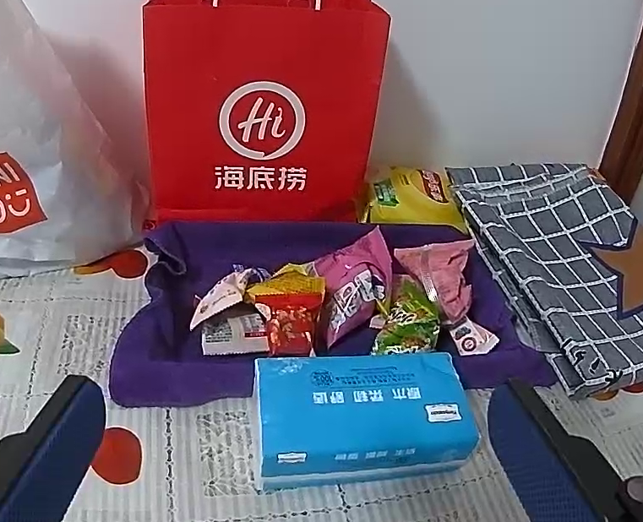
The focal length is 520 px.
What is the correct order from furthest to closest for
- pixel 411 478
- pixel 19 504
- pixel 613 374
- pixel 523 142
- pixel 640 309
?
pixel 523 142 → pixel 640 309 → pixel 613 374 → pixel 411 478 → pixel 19 504

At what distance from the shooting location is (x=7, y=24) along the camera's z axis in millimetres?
340

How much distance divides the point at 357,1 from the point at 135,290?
37.8 centimetres

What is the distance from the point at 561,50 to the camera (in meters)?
0.624

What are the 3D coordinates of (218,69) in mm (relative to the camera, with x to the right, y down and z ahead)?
(-94, -176, 451)

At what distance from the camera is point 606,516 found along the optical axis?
0.067m

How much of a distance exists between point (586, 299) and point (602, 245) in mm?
117

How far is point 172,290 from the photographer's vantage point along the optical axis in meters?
0.484

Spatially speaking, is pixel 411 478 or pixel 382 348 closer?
pixel 411 478

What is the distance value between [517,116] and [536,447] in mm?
676

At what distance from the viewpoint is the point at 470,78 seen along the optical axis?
62.9 cm

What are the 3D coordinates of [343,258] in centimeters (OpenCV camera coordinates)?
(2.0, -0.2, 47.9)

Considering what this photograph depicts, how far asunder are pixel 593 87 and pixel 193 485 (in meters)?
0.730

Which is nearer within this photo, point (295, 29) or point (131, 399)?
point (131, 399)

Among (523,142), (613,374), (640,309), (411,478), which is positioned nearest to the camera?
(411,478)

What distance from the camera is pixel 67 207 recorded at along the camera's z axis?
458 millimetres

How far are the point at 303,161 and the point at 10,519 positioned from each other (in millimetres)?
485

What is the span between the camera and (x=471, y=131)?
0.678m

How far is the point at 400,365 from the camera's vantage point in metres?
0.383

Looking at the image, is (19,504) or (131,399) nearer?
(19,504)

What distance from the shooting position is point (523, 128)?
2.272 feet

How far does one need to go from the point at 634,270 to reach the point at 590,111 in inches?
10.81

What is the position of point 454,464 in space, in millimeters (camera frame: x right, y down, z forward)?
(102, 155, 366)
